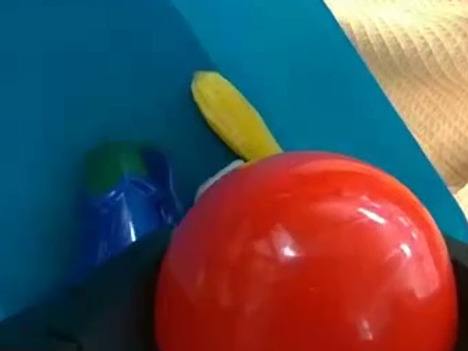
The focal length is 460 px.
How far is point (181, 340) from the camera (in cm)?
7.3
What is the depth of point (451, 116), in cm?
18.1
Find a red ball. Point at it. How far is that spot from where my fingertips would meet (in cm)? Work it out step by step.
Where the fingertips would meet: pixel (305, 245), depth ≈ 10.9 cm
Red ball: pixel (308, 283), depth ≈ 6.7 cm
Ahead = object depth - fingertip depth = 6.7 - 10.9 = -4.2 cm
Right of the fingertips ≈ -0.4 cm
Down from the fingertips ≈ -0.2 cm
Distance = sqrt(ahead^2 + right^2 + down^2) = sqrt((-4.2)^2 + (-0.4)^2 + (-0.2)^2) = 4.2 cm
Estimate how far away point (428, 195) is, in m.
0.122
